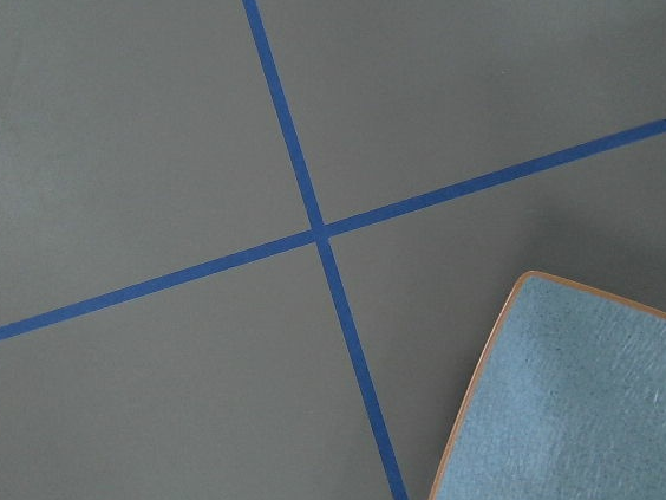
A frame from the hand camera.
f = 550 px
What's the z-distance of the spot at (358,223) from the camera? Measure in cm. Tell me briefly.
41.8cm, roughly.

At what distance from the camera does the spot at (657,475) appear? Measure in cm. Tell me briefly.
That's 34.2cm.

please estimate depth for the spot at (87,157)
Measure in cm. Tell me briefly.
43.9cm.

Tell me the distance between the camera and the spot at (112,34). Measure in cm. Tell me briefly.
About 44.9cm from the camera.

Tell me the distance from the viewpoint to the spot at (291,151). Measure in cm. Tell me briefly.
That's 42.8cm.

